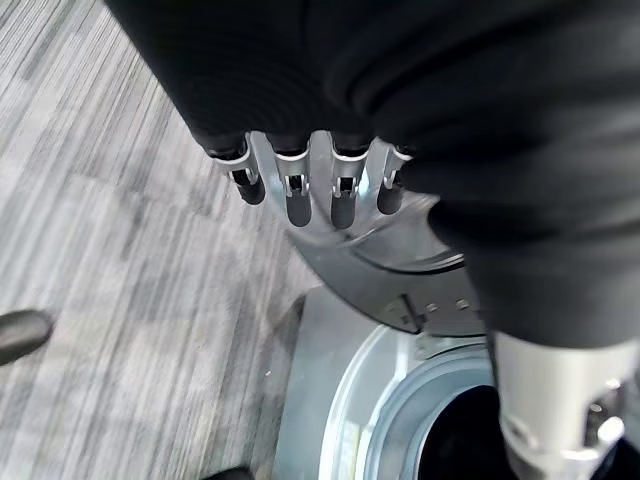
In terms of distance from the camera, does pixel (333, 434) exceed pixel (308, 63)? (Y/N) Y
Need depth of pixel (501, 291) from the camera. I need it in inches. approximately 2.6 inches
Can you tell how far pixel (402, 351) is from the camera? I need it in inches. approximately 15.1 inches
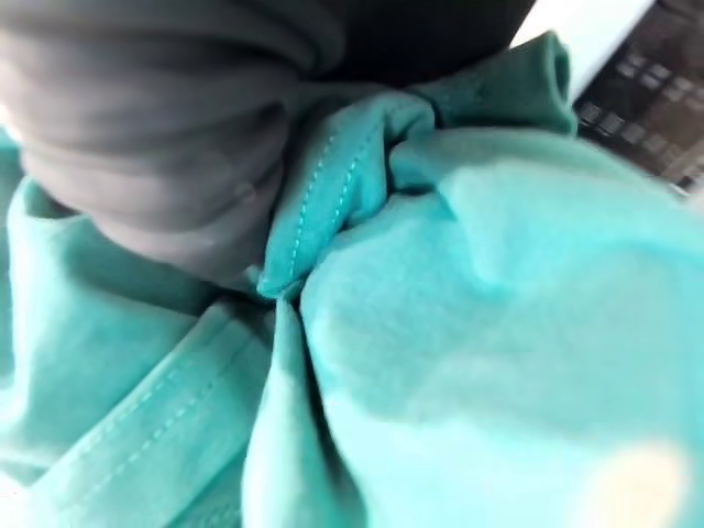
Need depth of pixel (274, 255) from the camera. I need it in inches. approximately 3.1 inches
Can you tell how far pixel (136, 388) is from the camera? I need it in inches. approximately 3.0 inches
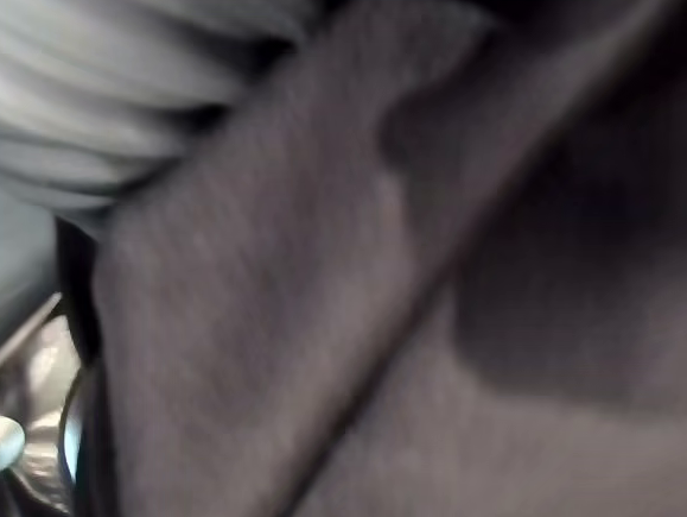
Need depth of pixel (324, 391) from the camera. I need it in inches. approximately 2.3 inches
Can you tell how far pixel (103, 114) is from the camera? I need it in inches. approximately 2.9 inches
